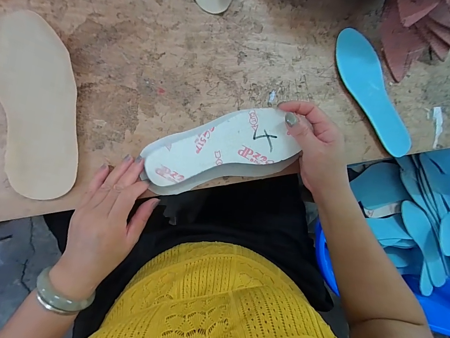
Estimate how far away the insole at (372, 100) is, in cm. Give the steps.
Edge pixels: (344, 28), (396, 157)
Real size: about 22.5 cm
Size in the image = sqrt((396 - 344)^2 + (157 - 28)^2) = 139 px
Focal length: about 230 px
Depth = focal length * real size / size in the image = 230 * 22.5 / 139 = 37.2 cm
